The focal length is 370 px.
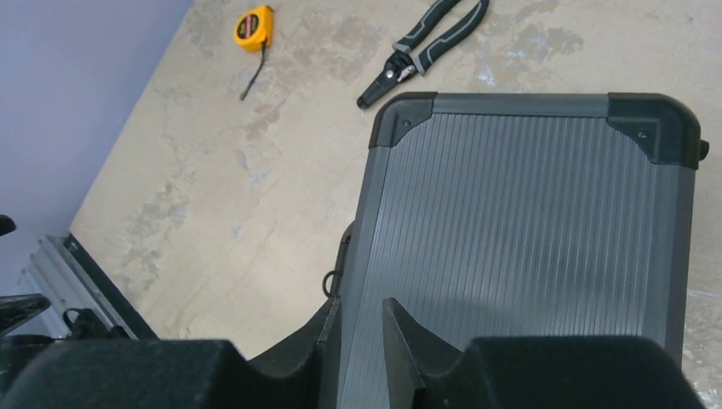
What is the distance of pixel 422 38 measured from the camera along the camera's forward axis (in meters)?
0.412

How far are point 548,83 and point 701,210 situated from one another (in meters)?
0.161

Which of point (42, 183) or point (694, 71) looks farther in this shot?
point (42, 183)

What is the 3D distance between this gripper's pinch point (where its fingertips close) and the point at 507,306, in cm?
12.6

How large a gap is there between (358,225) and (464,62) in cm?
22.3

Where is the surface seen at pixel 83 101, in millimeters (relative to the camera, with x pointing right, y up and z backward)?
(-453, 171, -582)

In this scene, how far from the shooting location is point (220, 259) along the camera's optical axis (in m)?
0.469

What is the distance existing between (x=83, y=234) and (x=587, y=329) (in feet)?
2.371

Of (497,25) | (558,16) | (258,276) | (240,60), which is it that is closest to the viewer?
(558,16)

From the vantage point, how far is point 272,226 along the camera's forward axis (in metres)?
0.447

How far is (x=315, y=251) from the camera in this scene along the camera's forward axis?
1.357 ft

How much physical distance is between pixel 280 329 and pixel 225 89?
35.2 cm

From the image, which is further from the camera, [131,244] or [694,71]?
[131,244]

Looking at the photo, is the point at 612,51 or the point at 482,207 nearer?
the point at 482,207

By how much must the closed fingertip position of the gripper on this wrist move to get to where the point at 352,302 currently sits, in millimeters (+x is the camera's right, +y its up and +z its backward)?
(-9, -33, -128)

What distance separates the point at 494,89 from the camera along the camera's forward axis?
369mm

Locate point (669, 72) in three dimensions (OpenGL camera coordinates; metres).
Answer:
(0.255, 0.115, -0.308)

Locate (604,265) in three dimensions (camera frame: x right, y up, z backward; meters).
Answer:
(0.139, -0.033, -0.215)

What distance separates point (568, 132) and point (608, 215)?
58mm

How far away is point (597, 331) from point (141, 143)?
65.4 cm

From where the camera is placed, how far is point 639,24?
32.6 centimetres

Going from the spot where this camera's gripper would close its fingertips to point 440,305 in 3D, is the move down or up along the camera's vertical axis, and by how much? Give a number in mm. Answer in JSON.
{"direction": "down", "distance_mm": 28}

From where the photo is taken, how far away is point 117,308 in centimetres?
53.8

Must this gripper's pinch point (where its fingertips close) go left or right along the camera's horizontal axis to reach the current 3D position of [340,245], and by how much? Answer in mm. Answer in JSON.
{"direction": "left", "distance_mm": 26}

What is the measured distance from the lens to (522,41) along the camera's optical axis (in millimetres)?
367

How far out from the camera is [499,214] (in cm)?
24.5

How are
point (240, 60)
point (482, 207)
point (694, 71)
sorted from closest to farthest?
point (482, 207) → point (694, 71) → point (240, 60)
